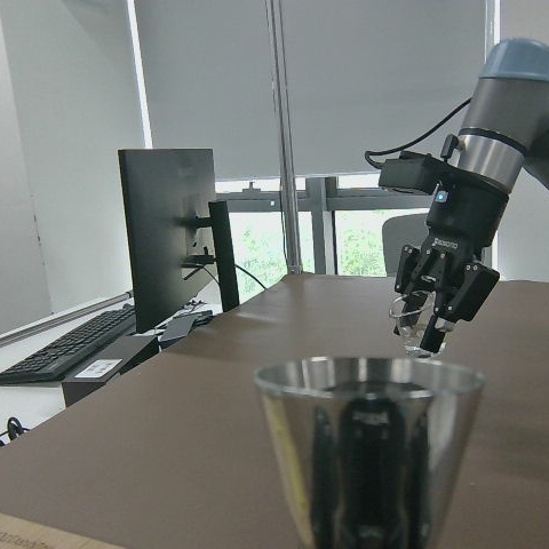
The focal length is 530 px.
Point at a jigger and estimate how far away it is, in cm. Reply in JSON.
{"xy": [368, 431], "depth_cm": 19.6}
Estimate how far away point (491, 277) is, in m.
0.55
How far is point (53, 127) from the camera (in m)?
2.26
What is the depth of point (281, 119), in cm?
134.2
